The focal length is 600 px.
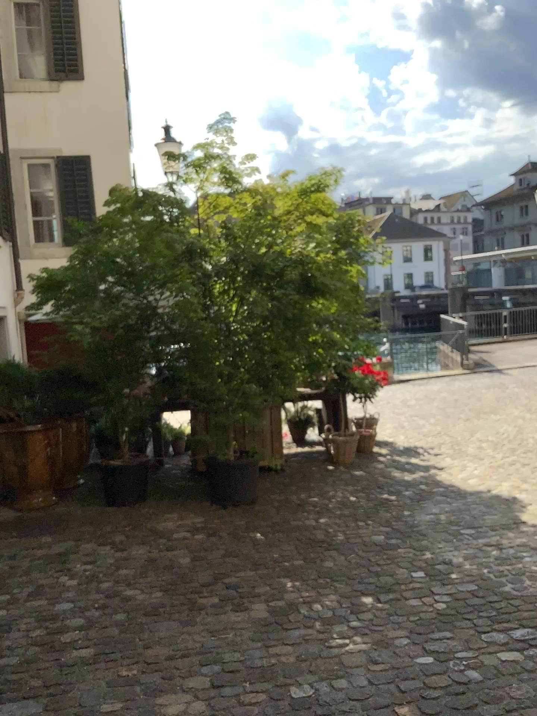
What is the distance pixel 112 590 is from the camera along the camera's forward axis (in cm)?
347

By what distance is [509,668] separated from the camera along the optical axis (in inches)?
98.7

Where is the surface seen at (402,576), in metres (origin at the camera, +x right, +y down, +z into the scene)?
(0.77, 1.28, 3.49)

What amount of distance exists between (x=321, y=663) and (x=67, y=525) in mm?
2857

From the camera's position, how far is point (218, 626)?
2979 mm

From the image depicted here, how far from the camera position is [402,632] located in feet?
9.32

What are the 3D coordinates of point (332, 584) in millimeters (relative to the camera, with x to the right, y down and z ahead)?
(360, 1303, 3420)

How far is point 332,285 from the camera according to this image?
4.97 m

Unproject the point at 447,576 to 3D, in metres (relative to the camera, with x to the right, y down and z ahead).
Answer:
(1.02, 1.27, 3.46)

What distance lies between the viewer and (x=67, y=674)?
260 cm

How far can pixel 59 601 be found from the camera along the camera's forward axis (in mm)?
3344

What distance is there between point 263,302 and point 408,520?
200cm

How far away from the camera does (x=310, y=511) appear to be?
480 centimetres

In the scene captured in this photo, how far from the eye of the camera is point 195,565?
12.5 ft
